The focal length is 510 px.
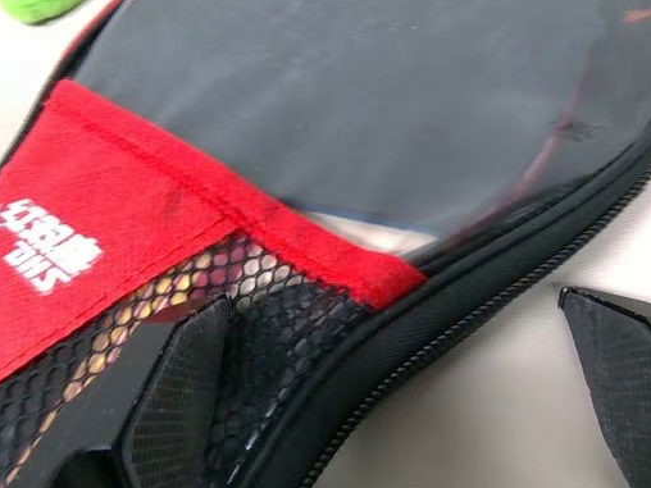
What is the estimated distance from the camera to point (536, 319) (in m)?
0.100

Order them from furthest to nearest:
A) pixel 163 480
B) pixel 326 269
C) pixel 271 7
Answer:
1. pixel 271 7
2. pixel 326 269
3. pixel 163 480

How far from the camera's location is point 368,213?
0.359 feet

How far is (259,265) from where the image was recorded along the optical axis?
10.6cm

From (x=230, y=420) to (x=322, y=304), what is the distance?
27 mm

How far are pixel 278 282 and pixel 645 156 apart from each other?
0.078 meters

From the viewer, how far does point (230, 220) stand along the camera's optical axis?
113 mm

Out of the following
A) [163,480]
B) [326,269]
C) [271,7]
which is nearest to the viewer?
[163,480]

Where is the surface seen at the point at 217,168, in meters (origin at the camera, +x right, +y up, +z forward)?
(-0.026, 0.018, 0.121)

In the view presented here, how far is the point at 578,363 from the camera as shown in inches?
3.77

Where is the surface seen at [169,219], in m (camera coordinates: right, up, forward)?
(-0.036, 0.006, 0.118)

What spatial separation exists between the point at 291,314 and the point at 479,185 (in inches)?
1.79

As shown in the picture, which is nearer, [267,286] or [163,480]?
[163,480]

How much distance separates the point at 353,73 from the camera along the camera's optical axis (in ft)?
0.426

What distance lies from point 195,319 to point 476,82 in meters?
0.083

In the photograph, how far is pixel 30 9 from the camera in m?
0.240

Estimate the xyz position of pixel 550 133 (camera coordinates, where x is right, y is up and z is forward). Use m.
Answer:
(0.046, 0.023, 0.103)

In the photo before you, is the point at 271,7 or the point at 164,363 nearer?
the point at 164,363

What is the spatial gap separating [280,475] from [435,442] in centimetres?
3.1

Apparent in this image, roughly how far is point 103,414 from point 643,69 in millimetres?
120

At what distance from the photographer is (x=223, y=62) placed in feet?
0.484

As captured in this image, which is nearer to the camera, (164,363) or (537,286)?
(164,363)

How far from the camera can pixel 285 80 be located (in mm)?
137
